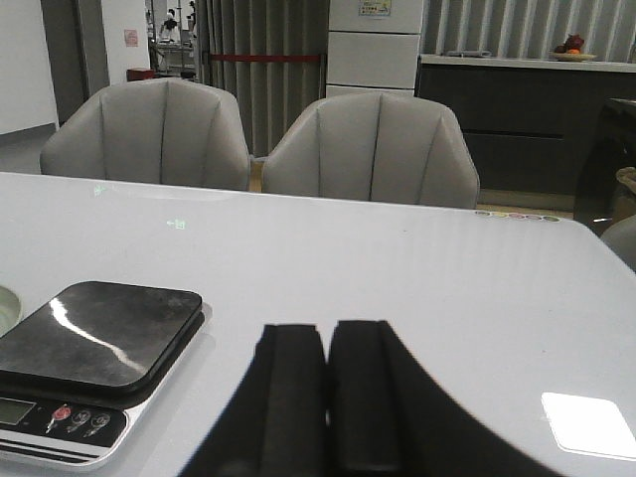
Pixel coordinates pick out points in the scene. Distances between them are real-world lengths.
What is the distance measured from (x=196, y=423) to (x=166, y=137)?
39.05 inches

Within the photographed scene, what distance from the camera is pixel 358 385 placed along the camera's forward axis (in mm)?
98

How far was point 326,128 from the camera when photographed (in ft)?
3.856

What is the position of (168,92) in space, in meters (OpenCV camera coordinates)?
(-0.368, -0.337, 1.236)

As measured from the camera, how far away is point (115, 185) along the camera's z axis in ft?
3.051

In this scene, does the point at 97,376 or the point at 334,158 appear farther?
the point at 334,158

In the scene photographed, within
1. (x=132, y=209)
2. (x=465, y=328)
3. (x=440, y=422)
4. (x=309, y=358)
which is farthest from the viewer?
(x=132, y=209)

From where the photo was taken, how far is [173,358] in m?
0.394

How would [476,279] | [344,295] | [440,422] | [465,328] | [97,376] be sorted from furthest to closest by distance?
[476,279]
[344,295]
[465,328]
[97,376]
[440,422]

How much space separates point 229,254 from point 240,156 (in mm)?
506

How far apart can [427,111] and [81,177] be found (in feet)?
2.746

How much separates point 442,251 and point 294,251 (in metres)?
0.210

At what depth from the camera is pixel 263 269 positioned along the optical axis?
2.033ft

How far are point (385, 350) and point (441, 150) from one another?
1.032 m

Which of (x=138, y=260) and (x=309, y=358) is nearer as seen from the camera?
(x=309, y=358)

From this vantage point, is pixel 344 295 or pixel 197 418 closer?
pixel 197 418

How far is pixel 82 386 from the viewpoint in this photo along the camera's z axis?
0.353 meters

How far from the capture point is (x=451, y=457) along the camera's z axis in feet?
0.237

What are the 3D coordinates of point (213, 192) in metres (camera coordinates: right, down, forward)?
(-0.190, -0.065, 0.913)

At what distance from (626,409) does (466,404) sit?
132 mm

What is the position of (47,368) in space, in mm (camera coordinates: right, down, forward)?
(-198, 104, 365)

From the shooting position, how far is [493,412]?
396mm

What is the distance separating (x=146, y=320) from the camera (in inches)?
16.80
